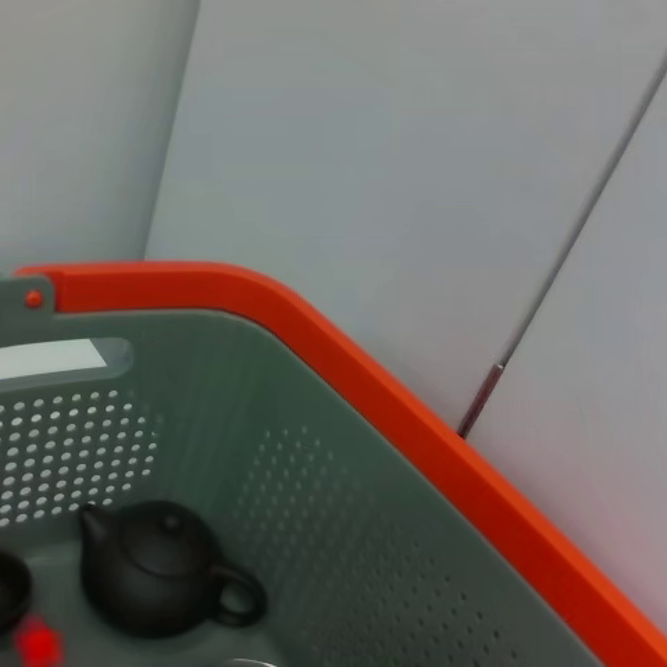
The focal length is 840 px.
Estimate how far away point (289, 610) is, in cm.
46.8
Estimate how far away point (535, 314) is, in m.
0.37
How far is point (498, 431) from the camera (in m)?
0.39
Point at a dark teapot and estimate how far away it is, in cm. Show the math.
Pixel: (156, 573)
Endpoints: (82, 573), (234, 565)
Apparent size = √((234 − 82)² + (573 − 565)²) = 152 px
Actual size ≈ 8.4 cm
Depth = focal length × actual size / apparent size = 840 × 8.4 / 152 = 46.4 cm
